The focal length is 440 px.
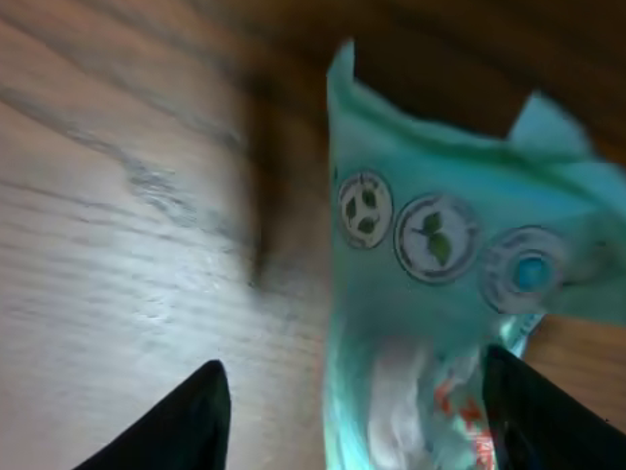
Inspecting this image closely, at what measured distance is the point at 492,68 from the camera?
0.097 m

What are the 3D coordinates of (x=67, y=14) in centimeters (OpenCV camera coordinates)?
(-5.0, -4.5, 9.2)

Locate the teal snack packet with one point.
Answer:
(455, 247)

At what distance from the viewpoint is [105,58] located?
9.5 centimetres

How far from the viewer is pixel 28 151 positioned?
102mm

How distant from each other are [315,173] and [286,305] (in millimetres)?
38

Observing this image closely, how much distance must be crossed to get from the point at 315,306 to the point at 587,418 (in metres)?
0.072

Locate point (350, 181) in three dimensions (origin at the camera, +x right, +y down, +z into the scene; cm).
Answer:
(0.9, -1.2, 10.1)

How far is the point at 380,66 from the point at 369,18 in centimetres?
1.0

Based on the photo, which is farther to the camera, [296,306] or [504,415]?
[296,306]

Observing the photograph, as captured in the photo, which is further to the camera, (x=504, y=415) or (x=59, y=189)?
(x=59, y=189)

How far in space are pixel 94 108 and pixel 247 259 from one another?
0.049m

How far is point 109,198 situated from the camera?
0.352 feet

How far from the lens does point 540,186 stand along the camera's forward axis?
103mm

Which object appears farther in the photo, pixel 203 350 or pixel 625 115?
pixel 203 350

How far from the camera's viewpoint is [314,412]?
0.135 m

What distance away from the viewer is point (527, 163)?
0.336ft

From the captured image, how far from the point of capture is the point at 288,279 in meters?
0.117
